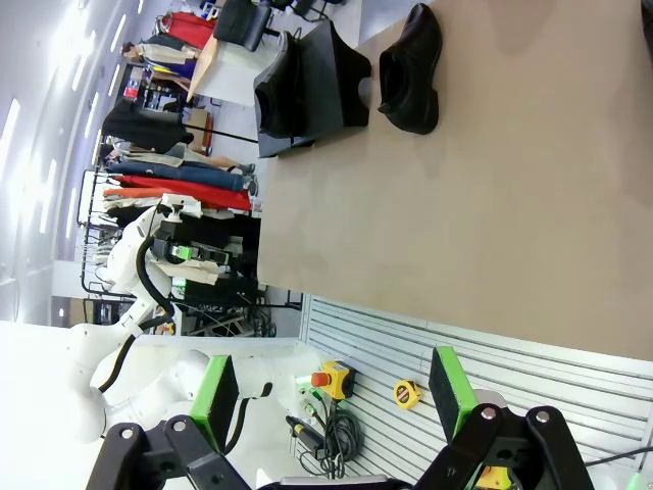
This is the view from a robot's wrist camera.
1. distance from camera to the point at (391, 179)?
~662 mm
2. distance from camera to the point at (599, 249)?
~338 mm
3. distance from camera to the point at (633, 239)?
~302 mm
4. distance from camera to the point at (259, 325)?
~3368 mm
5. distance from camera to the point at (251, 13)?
~2666 mm
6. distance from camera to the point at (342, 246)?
~777 mm
